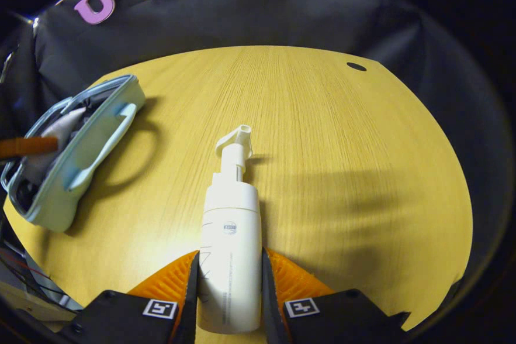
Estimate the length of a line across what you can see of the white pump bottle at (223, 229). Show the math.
Physical size ≈ 4.3 cm
Endpoints: (201, 229), (261, 230)
Size in pixels = √((261 − 201)² + (230 − 229)²) = 60 px
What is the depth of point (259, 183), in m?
0.191
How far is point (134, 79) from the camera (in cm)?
26.3
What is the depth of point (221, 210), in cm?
13.2
